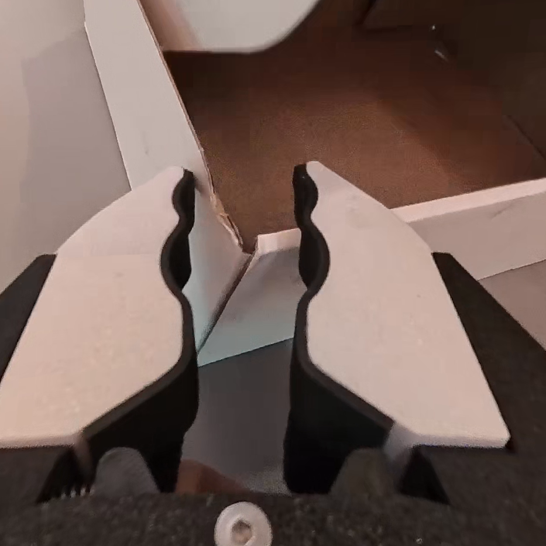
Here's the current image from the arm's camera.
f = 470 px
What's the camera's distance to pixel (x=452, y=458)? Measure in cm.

about 6.5 cm

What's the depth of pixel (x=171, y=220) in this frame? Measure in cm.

about 10.0 cm

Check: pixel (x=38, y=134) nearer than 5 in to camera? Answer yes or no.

no

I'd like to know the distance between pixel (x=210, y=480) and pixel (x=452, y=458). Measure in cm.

about 14.3 cm

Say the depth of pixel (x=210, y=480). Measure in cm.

about 19.0 cm

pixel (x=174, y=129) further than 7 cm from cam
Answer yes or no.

yes

